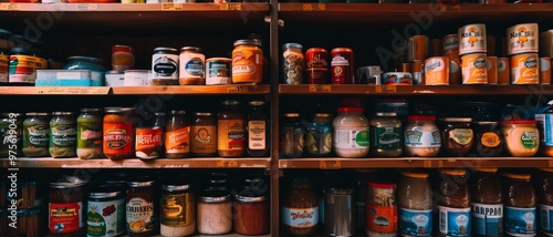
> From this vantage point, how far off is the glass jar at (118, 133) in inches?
38.9 inches
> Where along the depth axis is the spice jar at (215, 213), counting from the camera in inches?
40.7 inches
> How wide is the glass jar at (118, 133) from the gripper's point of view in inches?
3.4 inches
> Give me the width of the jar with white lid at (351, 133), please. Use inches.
3.7 inches
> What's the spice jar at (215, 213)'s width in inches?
3.7 inches
